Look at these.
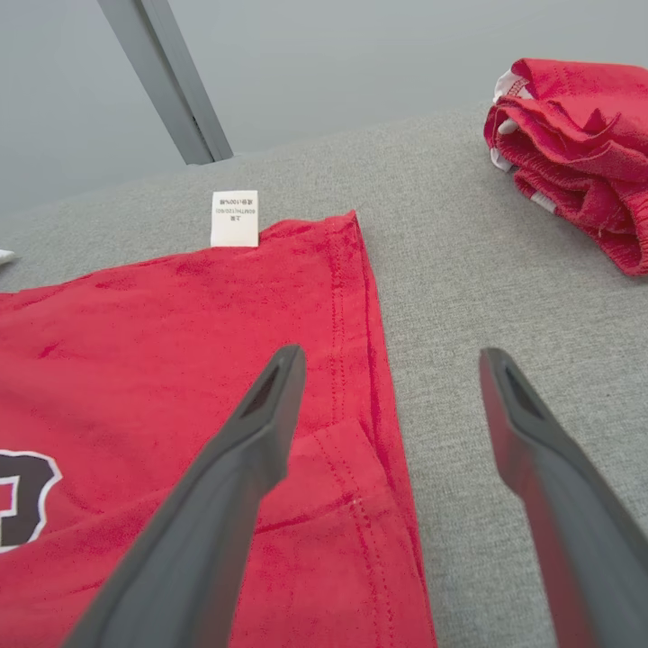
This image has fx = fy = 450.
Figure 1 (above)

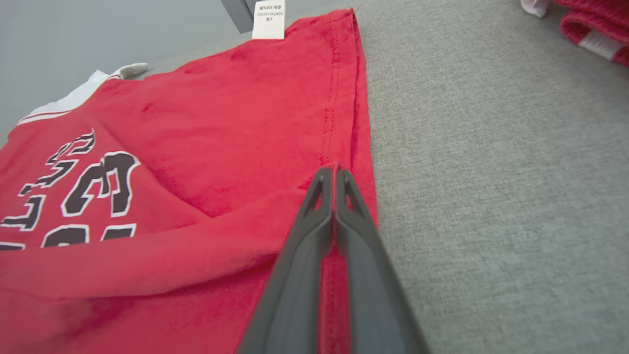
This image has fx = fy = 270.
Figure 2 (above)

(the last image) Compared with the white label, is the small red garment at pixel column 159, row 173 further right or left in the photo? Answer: left
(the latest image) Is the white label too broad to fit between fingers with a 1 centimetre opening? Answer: yes
